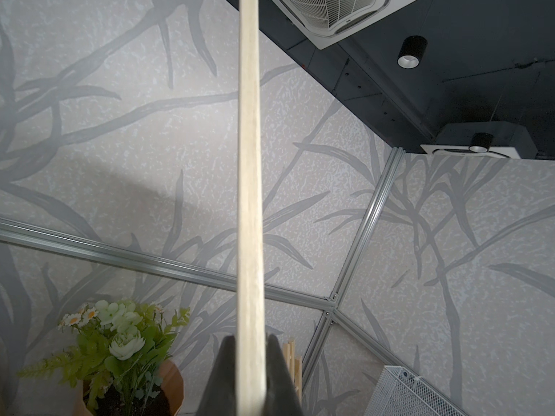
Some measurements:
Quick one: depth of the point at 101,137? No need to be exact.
Around 18 in
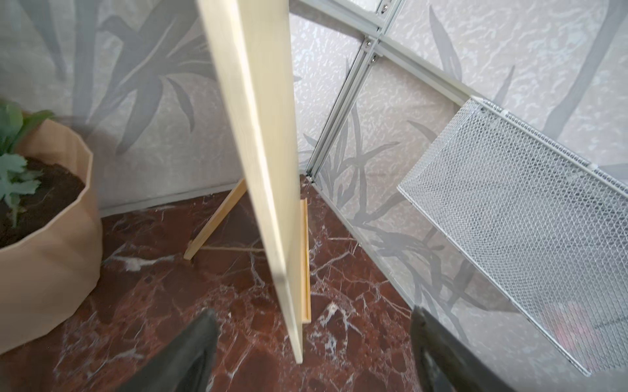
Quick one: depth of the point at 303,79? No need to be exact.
Around 19 in
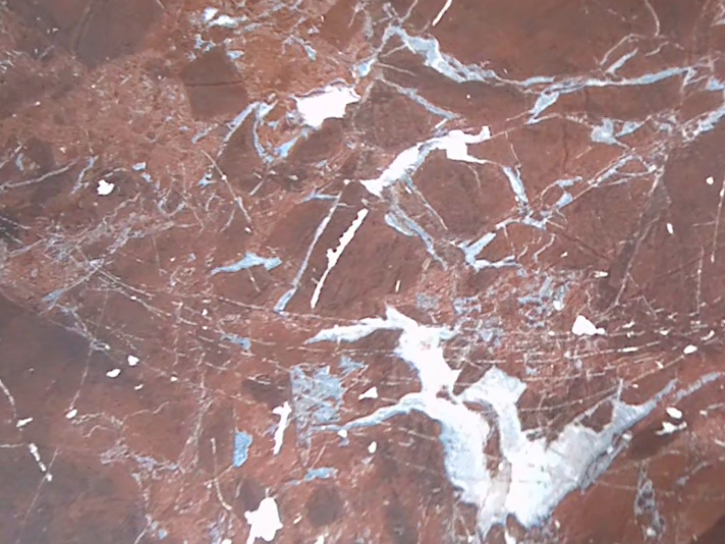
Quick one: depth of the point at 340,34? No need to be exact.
Around 10 in
